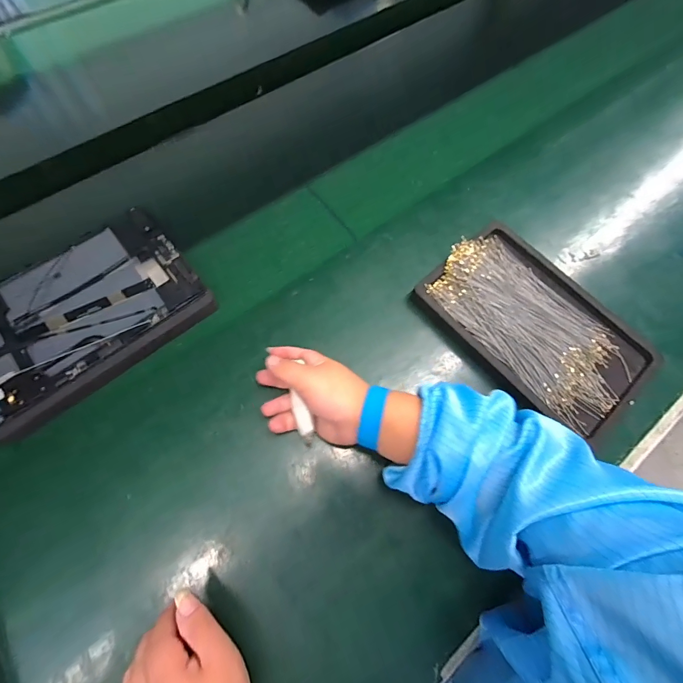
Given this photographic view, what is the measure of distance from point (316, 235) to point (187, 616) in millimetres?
402

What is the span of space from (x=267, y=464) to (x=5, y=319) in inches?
12.52

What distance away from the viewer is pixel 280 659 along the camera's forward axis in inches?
11.90

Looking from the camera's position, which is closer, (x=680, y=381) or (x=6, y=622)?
(x=6, y=622)

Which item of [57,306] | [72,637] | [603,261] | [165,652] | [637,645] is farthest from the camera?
[603,261]

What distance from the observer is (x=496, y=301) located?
40.6 centimetres

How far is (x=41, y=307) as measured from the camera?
0.39 m

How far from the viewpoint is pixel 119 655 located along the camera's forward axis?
11.72 inches

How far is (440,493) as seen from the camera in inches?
11.56

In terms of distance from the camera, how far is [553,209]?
0.49m

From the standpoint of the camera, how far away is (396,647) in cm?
31.7

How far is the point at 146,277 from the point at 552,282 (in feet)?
1.54

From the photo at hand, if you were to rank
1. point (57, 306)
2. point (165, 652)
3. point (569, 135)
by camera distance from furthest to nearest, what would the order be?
point (569, 135) → point (57, 306) → point (165, 652)

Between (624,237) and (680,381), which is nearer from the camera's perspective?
(680,381)

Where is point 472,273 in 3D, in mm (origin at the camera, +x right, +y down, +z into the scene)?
(150, -78, 413)

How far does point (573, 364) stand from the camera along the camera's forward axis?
38.7cm

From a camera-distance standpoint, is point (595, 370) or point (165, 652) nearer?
point (165, 652)

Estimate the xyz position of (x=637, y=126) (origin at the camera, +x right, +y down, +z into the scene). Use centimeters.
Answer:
(45.2, -32.8, 55.0)

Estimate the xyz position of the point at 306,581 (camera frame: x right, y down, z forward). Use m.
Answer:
(-0.032, 0.219, 0.329)

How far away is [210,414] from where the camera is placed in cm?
37.2

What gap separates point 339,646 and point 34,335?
42.4cm

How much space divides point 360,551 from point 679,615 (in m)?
0.24

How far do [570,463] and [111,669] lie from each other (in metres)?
0.40
